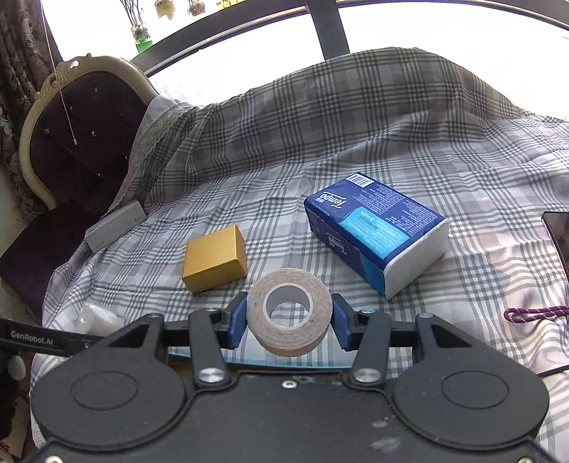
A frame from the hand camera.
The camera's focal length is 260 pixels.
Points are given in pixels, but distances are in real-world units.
pixel (433,251) to pixel (428,247) straight line	1.4cm
depth of pixel (224,269)	34.3cm
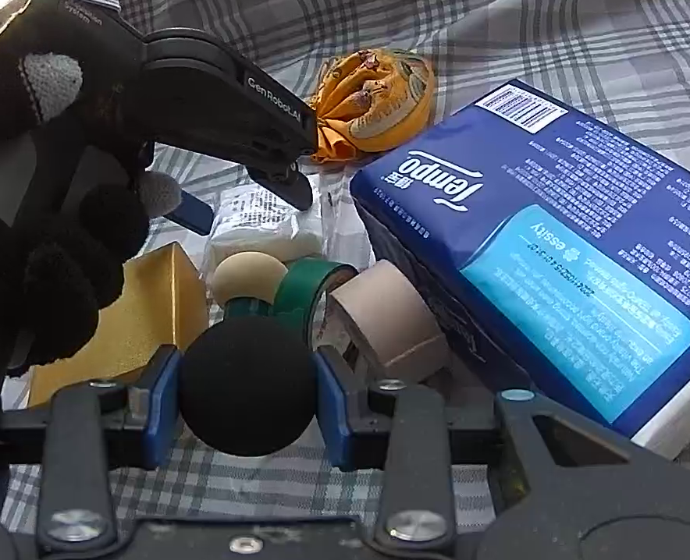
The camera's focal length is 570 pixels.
pixel (431,145) to pixel (342,108) straight line	11.8cm
depth of pixel (264,96)	21.3cm
